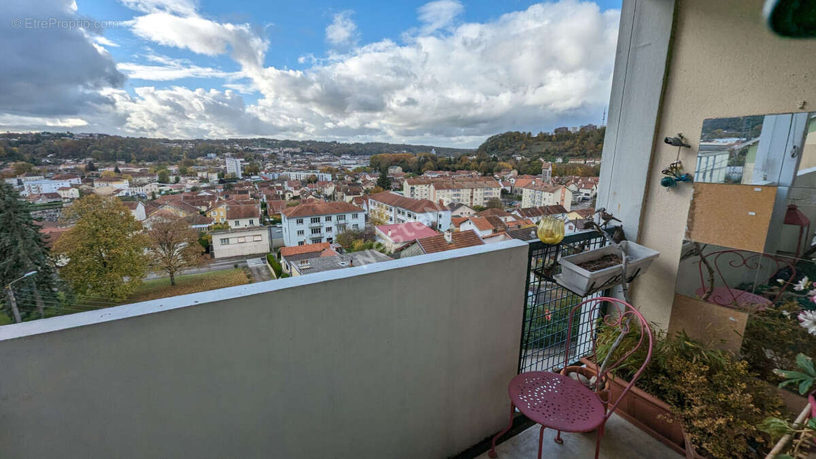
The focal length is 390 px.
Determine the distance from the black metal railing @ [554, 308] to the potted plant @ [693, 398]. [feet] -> 2.1 ft
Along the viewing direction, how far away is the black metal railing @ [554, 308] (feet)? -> 6.6 ft
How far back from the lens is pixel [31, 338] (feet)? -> 3.4 ft
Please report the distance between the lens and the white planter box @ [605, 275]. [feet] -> 6.0 ft
